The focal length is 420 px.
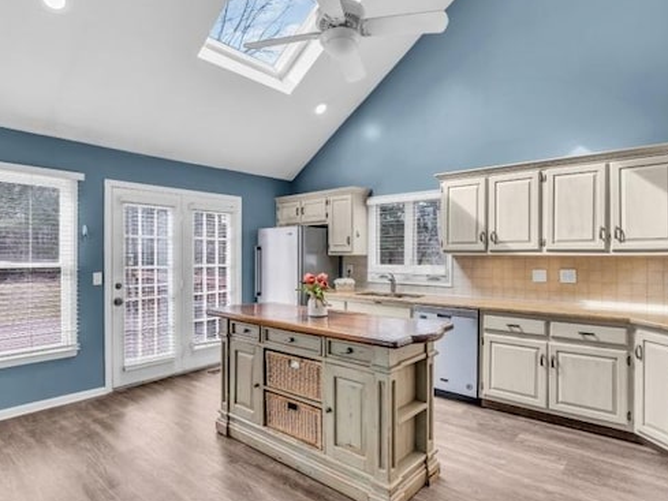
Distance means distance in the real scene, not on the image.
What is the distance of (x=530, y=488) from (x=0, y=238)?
445 cm

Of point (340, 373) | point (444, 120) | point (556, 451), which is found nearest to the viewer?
point (340, 373)

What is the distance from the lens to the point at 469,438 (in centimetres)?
327

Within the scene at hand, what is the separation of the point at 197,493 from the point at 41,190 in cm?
306

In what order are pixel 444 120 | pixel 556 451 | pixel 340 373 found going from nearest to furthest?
pixel 340 373, pixel 556 451, pixel 444 120

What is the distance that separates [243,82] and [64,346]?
312 cm

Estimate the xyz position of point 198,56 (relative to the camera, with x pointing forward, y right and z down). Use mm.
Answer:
(3796, -1221, -1747)

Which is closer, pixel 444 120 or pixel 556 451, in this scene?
pixel 556 451

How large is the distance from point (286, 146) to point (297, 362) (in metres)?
3.45

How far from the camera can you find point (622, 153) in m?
3.40

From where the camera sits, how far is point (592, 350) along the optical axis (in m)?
3.35

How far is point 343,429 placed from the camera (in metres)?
2.54

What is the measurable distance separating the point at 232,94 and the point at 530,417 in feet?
13.6

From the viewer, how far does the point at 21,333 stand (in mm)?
3679

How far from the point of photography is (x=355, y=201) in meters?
5.23

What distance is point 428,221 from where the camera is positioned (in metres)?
4.91

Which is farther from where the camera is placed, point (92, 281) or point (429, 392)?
point (92, 281)

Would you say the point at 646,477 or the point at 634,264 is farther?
the point at 634,264

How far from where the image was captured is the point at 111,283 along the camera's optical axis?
4282 mm

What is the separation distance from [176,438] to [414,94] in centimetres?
427

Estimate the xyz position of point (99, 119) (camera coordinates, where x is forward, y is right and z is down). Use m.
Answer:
(3.95, -2.23, -1.24)

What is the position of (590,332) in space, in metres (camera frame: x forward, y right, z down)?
(3.35, 1.97, 0.63)

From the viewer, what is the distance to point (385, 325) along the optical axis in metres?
2.66
